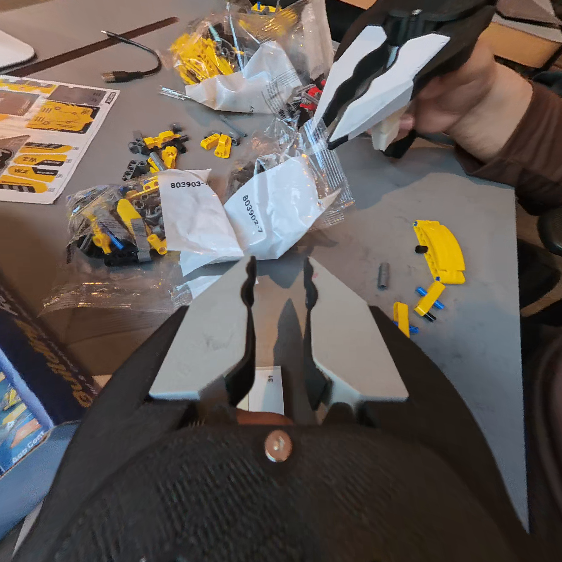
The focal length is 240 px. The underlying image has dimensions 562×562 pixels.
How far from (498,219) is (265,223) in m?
0.279

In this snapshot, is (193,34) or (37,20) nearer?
(193,34)

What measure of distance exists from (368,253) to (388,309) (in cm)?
5.5

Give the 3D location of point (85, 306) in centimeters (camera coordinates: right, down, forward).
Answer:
(-13.5, 1.7, 16.3)

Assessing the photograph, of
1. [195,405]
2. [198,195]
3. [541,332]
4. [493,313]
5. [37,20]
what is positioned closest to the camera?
[195,405]

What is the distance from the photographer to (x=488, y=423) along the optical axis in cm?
16.1

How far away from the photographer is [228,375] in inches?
2.67

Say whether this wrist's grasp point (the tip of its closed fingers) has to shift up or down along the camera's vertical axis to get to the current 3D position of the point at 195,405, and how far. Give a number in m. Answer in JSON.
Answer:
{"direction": "down", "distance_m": 0.048}

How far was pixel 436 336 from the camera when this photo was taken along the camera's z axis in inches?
7.36

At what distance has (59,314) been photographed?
15.8 centimetres

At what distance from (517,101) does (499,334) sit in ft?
0.790

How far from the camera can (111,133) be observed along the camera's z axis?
0.250 meters

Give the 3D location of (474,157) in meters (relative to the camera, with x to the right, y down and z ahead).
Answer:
(0.247, -0.158, 0.301)

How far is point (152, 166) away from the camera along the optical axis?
8.97 inches

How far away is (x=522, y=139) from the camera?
0.843 feet

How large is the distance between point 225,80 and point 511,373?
1.327 ft

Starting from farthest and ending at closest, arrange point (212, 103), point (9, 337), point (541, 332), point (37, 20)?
point (37, 20) → point (541, 332) → point (212, 103) → point (9, 337)

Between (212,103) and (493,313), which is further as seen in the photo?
(212,103)

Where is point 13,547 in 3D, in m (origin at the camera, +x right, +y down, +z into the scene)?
(-0.122, 0.122, 0.108)

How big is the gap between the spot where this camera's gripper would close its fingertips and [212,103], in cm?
23.6

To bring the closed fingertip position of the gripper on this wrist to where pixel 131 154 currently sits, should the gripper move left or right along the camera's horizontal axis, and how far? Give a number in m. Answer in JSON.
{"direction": "left", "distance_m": 0.152}

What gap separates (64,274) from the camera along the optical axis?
0.172 metres

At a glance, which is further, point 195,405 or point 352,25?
point 352,25

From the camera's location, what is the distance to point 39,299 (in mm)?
161

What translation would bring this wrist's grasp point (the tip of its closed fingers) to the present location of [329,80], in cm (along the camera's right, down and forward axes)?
(3.7, -13.8, 2.8)

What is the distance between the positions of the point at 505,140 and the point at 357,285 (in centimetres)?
25.3

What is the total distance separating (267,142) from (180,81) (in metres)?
0.205
